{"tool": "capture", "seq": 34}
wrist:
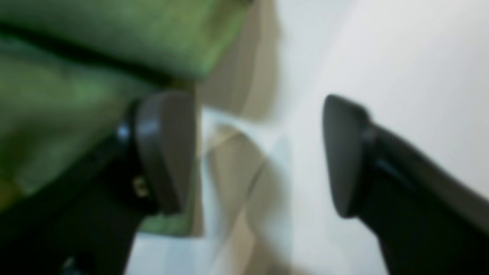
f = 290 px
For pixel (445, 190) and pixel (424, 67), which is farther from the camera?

pixel (424, 67)

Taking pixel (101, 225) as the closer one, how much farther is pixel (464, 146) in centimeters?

7.8

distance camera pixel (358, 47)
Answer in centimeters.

13.8

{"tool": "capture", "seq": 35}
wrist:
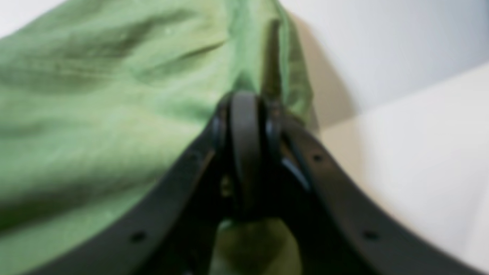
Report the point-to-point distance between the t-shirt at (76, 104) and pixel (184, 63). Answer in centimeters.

5.5

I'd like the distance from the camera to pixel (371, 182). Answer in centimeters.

14.7

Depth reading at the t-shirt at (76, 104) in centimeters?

14.4

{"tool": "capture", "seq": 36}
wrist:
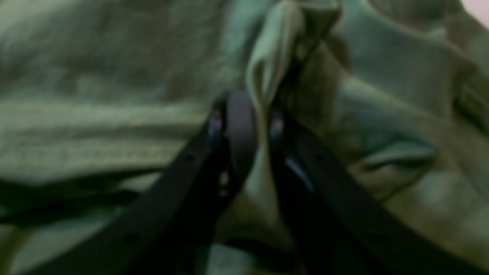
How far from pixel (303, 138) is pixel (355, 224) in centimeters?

3.7

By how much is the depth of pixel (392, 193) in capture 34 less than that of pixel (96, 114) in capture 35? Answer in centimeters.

7.0

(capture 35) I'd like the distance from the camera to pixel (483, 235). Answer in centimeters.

13.7

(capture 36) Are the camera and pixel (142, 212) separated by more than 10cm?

no

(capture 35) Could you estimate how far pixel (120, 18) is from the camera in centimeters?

15.1

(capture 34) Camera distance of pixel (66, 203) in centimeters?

6.3

